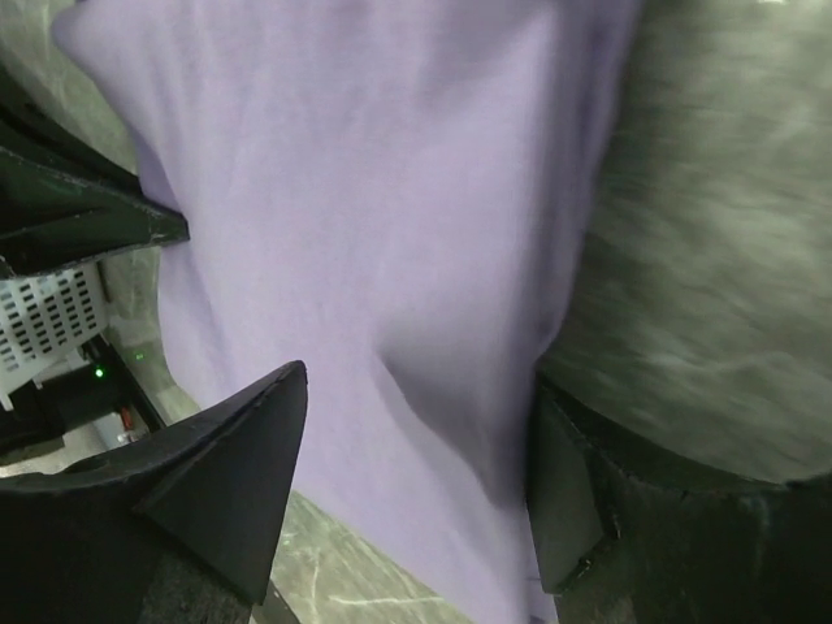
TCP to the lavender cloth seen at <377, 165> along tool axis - 1.7 inches
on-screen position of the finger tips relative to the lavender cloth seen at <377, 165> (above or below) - below
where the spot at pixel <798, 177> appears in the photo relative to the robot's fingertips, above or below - above
